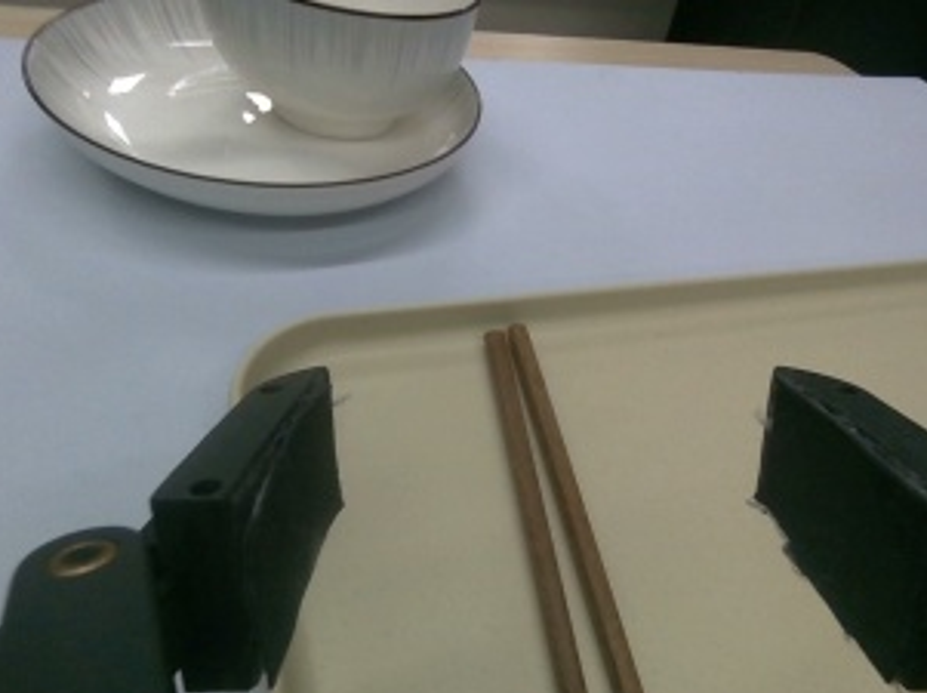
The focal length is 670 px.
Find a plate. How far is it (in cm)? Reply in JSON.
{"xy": [130, 84], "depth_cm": 29.1}
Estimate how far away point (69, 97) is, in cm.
26.0
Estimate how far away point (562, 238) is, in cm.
29.5
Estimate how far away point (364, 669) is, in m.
0.15
